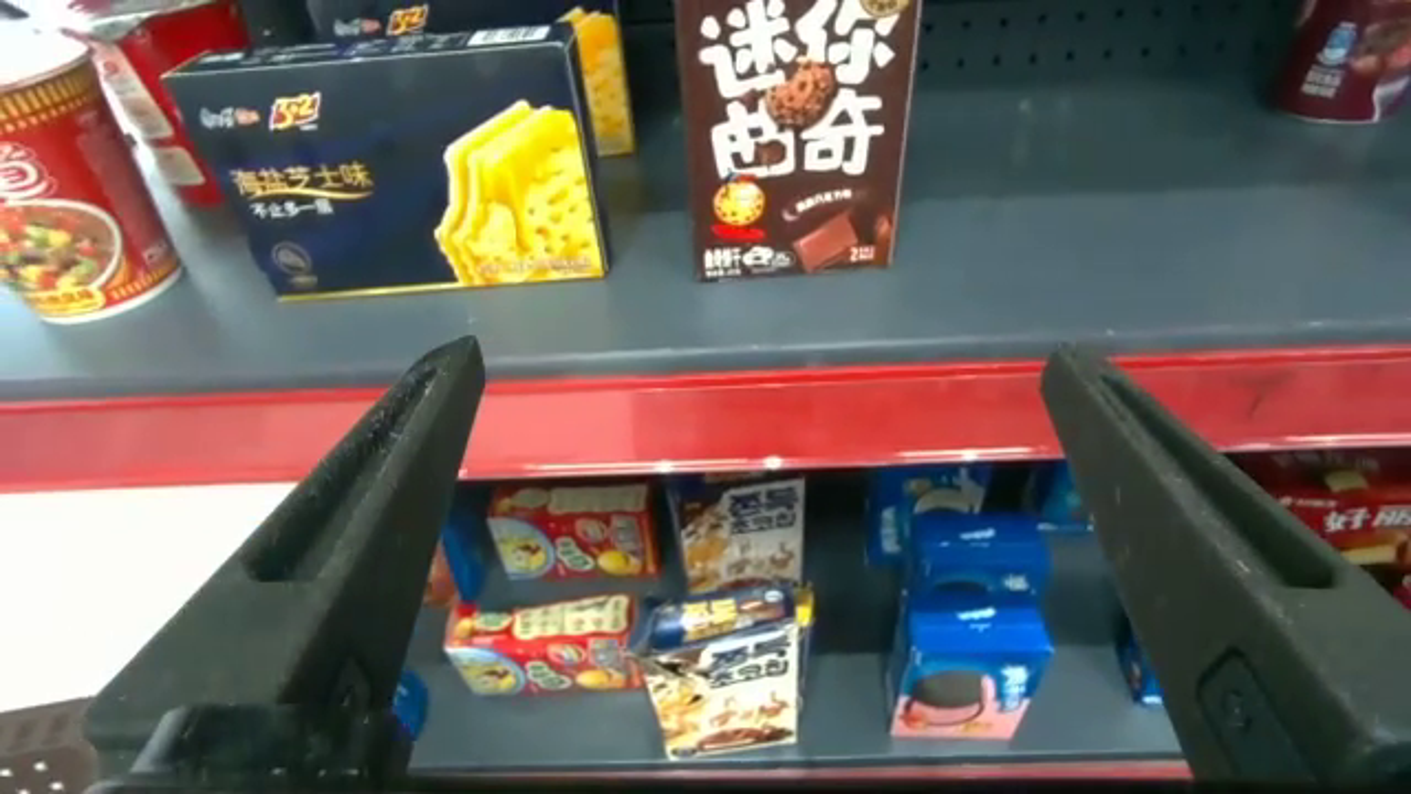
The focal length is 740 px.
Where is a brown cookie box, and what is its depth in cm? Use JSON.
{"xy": [796, 65], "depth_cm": 26.6}
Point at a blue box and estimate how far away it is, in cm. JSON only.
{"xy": [973, 649], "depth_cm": 47.2}
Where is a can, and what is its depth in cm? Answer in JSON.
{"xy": [91, 263], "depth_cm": 31.4}
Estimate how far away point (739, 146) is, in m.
0.284
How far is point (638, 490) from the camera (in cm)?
62.2
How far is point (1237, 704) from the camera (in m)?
0.079
